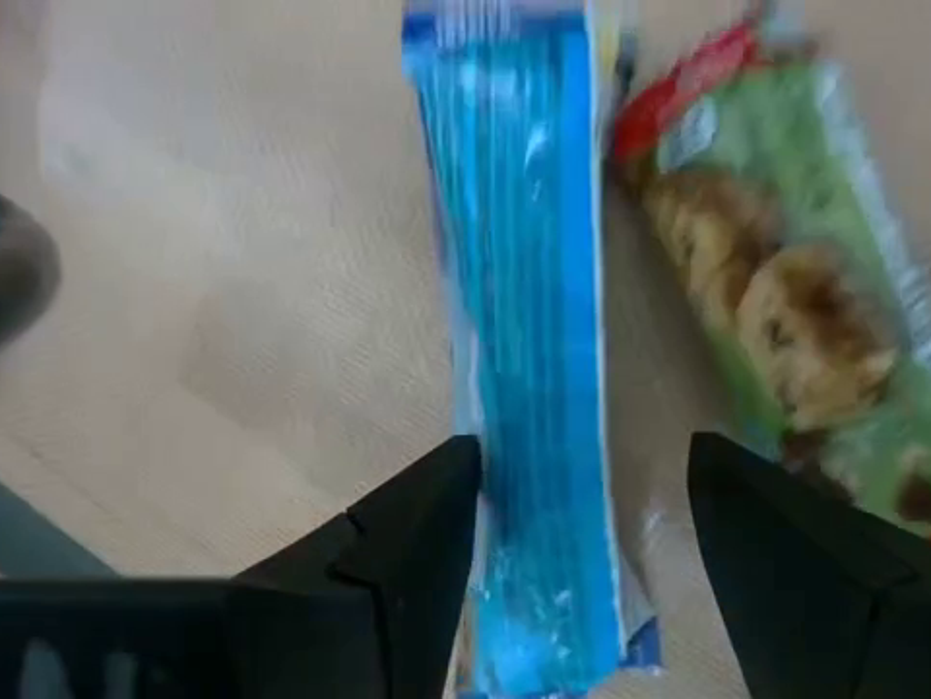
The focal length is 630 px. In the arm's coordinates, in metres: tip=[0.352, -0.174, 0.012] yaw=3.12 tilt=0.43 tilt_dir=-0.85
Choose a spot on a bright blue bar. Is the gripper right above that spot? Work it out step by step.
Bright blue bar: at (522, 331)
Going straight down, the gripper lands at: (588, 466)
Error right in the image ≈ -0.008 m
Error up in the image ≈ 0.023 m
Image right, in the arm's axes = (cos(yaw), sin(yaw)) = (cos(3.12), sin(3.12)) = (-1.000, 0.022)
Image up, in the arm's axes = (-sin(yaw), cos(yaw)) = (-0.022, -1.000)
Move = error right × image right + error up × image up = -0.008 × (-1.000, 0.022) + 0.023 × (-0.022, -1.000) = (0.007, -0.023) m
Goal = tip + move = (0.352, -0.174) + (0.007, -0.023) = (0.359, -0.197) m
Length of the move = √(0.007² + (-0.023)²) = 0.024 m
Lined up (within 0.02 m)? 0.024 ≥ 0.02, so no
